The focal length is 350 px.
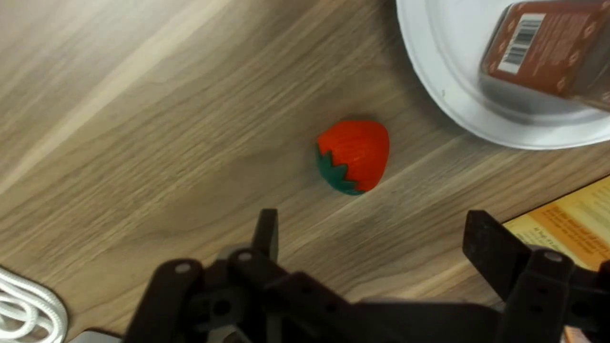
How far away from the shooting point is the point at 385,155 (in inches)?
8.21

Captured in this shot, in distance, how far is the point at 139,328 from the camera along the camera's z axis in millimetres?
83

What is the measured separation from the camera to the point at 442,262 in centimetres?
29.1

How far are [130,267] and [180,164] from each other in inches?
3.99

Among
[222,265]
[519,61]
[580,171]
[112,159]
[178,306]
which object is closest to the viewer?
[178,306]

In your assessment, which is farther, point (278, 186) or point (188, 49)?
point (278, 186)

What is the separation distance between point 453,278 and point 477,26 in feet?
0.662

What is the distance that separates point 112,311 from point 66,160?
0.138 metres

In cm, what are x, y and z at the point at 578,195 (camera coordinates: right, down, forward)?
(20.1, 1.6, 26.0)

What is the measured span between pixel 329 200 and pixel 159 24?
0.156m

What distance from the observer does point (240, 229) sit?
0.865 feet

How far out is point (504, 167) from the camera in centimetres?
25.4

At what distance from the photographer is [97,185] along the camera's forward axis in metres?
0.241

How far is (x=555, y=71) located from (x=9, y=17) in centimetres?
28.2

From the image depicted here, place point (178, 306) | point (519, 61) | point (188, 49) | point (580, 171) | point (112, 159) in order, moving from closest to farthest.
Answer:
1. point (178, 306)
2. point (519, 61)
3. point (188, 49)
4. point (112, 159)
5. point (580, 171)

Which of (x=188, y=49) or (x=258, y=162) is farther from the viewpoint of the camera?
(x=258, y=162)

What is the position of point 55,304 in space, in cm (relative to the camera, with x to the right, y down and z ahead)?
(-20.0, 10.4, 27.9)

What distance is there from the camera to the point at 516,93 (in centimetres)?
21.9

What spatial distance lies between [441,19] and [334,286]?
0.214 meters

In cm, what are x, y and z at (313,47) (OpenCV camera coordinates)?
(0.4, -7.6, 20.9)

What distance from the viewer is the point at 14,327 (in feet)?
0.916

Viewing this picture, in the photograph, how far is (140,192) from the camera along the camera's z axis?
24.5cm

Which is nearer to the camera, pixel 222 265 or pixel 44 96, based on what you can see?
pixel 222 265
